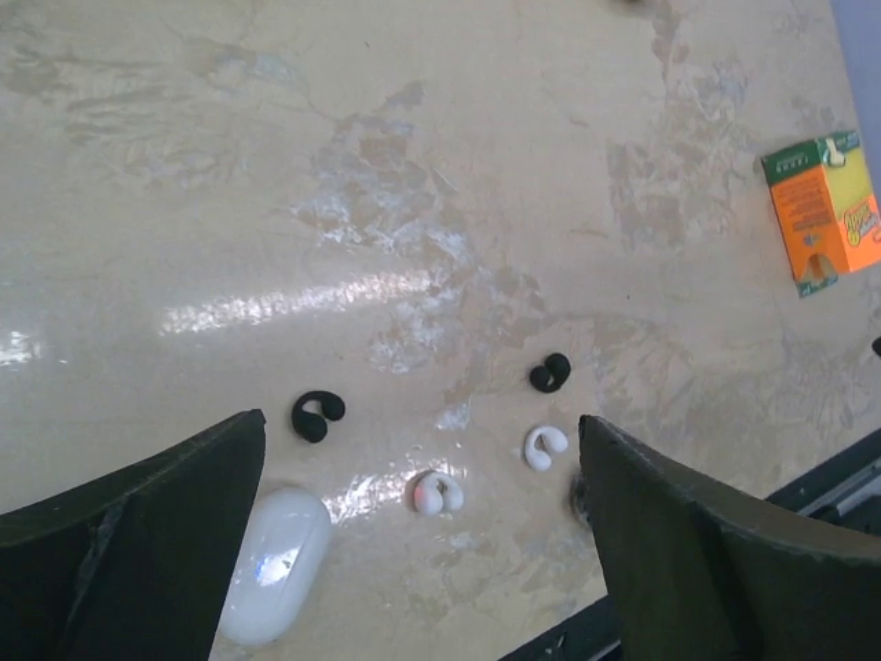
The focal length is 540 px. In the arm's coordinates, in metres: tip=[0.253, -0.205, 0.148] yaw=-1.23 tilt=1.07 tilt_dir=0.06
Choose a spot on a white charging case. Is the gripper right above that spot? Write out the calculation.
White charging case: pixel (276, 565)
Going straight down, the gripper lands at: (313, 422)
Gap right in the picture ≈ -0.016 m
Gap up in the picture ≈ -0.061 m
Picture right, in the arm's axes = (cos(yaw), sin(yaw)) = (cos(-1.23), sin(-1.23)) = (0.334, -0.942)
Picture up, in the arm's axes = (-sin(yaw), cos(yaw)) = (0.942, 0.334)
Move = gap right × picture right + gap up × picture up = -0.016 × (0.334, -0.942) + (-0.061) × (0.942, 0.334) = (-0.063, -0.005) m
New position = tip + move = (0.253, -0.205) + (-0.063, -0.005) = (0.190, -0.210) m
Length of the move = √((-0.063)² + (-0.005)²) = 0.063 m
Lined up (within 0.02 m)? 0.063 ≥ 0.02, so no
